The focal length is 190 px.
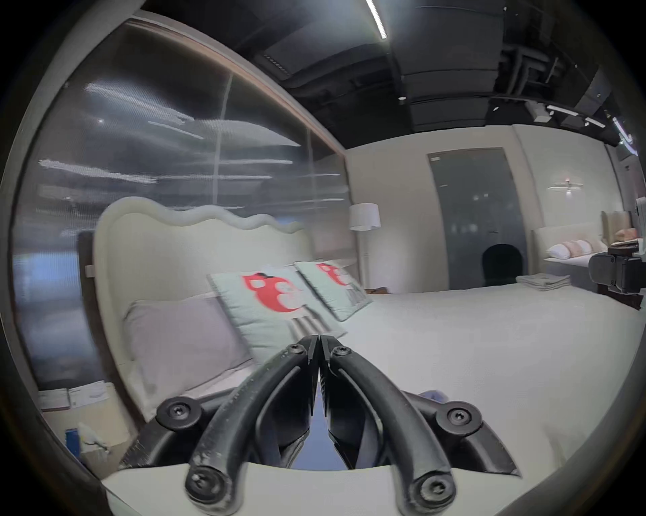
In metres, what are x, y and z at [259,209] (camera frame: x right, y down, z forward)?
(-0.440, -0.335, 1.247)

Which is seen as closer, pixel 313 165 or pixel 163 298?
pixel 163 298

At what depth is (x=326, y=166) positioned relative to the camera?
2.415 meters

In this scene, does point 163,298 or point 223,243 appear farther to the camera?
point 223,243

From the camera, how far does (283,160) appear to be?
1559 mm

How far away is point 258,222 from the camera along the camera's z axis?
116.5 cm

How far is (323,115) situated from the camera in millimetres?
3188

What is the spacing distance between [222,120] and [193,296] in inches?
45.57

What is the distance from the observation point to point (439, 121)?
2142 millimetres

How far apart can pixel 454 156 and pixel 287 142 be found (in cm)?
253.3

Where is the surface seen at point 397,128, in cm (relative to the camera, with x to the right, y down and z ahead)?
(127.7, -224.7, 266.3)

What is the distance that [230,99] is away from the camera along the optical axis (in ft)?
3.344

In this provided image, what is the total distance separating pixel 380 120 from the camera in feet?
9.170

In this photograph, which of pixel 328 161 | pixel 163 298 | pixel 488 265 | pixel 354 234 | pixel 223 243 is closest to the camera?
pixel 163 298

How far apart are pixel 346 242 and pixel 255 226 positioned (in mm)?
1661

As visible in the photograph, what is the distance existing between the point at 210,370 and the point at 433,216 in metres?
3.016

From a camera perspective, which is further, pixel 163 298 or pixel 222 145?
pixel 222 145

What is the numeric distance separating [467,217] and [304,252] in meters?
2.461

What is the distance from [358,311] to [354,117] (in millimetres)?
3635

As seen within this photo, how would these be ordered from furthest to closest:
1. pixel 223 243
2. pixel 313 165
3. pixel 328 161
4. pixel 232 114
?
pixel 328 161, pixel 313 165, pixel 232 114, pixel 223 243

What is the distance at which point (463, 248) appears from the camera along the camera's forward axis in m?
2.333

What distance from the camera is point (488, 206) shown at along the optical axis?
209.6cm

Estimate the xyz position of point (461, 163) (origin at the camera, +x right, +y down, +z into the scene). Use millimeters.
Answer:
(2146, -1463, 2233)
